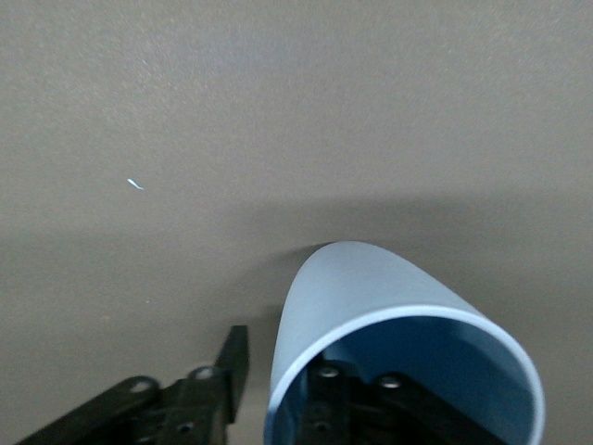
In the comparison between the spot at pixel x=32, y=60 and the spot at pixel x=157, y=351, the closer to the camera is the spot at pixel x=32, y=60.
From the camera's viewpoint, the closer of the spot at pixel x=163, y=391 and the spot at pixel x=36, y=146 is the spot at pixel x=163, y=391.
The image puts the spot at pixel x=505, y=23 at a depth of 17.2 cm.
